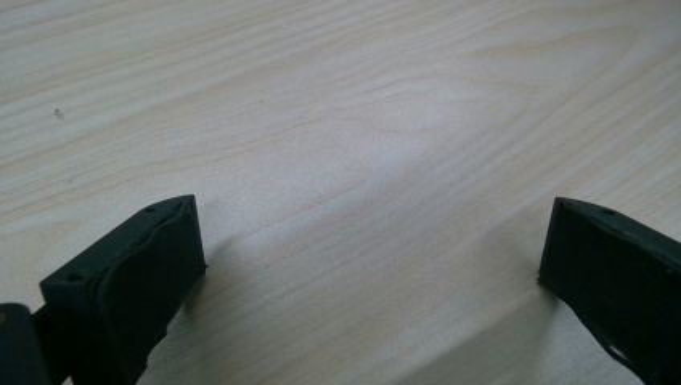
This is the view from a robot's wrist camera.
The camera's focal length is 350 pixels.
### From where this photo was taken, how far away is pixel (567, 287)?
The camera is 0.078 m from pixel (567, 287).

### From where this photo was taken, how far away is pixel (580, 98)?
The camera is 0.123 m from pixel (580, 98).

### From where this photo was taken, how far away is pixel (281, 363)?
The camera is 0.086 m from pixel (281, 363).

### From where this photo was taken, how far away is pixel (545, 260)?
The camera is 0.091 m from pixel (545, 260).

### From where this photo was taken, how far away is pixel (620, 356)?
The camera is 0.065 m from pixel (620, 356).

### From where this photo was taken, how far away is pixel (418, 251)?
The camera is 0.099 m from pixel (418, 251).

